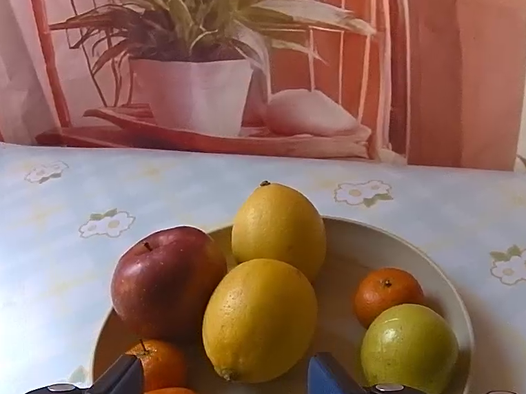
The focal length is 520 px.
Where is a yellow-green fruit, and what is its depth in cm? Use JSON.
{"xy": [261, 313], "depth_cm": 22.1}
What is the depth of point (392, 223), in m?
0.347
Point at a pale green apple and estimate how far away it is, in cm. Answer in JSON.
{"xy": [411, 347], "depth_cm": 20.2}
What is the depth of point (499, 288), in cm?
28.0
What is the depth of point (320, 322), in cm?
27.7
